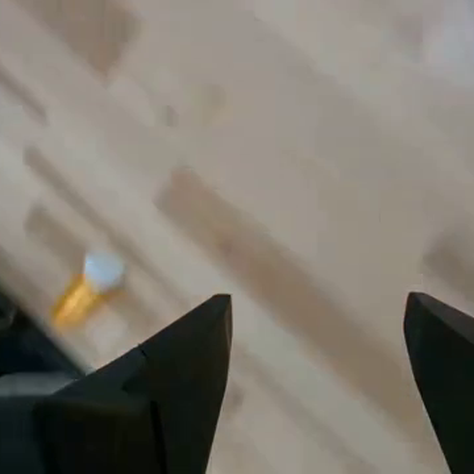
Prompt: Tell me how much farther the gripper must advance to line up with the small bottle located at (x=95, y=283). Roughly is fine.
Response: Around 17 centimetres to go.

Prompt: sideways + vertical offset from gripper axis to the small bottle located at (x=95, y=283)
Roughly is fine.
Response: You'd move 14 centimetres to the left and 8 centimetres down.

